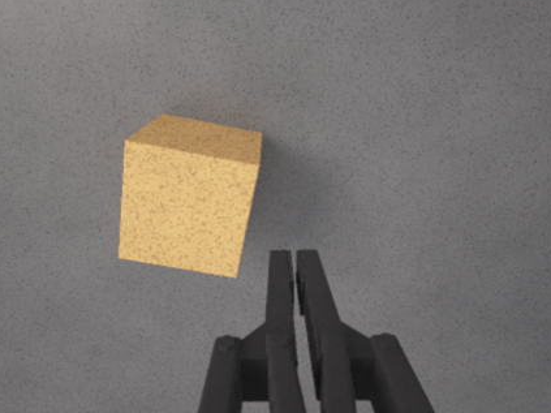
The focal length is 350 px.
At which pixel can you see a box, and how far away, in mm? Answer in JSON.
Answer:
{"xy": [188, 194], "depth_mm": 218}

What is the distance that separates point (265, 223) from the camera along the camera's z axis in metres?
0.32

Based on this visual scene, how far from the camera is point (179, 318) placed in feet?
1.21

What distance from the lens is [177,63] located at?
0.838 ft

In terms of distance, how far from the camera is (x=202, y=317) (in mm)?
369

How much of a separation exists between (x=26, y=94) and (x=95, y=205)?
0.10 m

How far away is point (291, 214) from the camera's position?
12.45 inches

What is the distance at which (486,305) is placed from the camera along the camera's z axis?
367 millimetres

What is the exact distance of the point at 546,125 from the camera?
28.4 centimetres

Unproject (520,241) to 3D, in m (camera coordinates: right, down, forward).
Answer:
(0.225, 0.031, 0.333)

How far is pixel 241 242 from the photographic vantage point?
235mm

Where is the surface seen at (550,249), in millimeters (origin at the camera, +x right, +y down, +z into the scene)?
(255, 38, 337)

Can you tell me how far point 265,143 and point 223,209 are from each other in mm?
86
